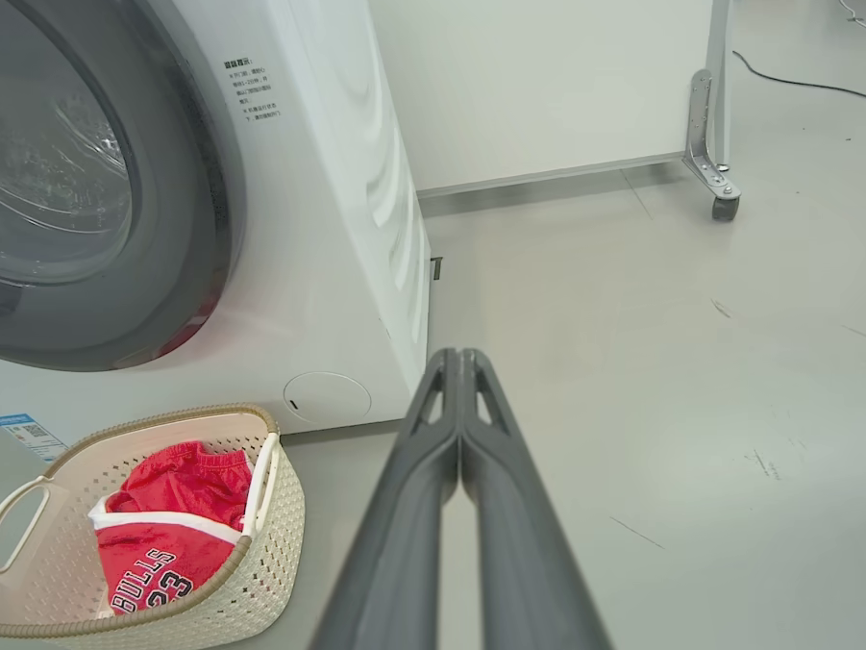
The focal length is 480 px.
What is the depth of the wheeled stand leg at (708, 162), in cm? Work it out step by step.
Real span: about 25.2 cm
Endpoints: (691, 90), (722, 221)
Apparent span = sqrt((722 - 691)^2 + (221 - 90)^2) = 135 px
Depth = focal length * real span / apparent span = 480 * 25.2 / 135 = 89.6 cm
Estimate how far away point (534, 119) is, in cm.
91.4
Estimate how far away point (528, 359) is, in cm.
69.1
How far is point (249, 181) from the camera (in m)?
0.396
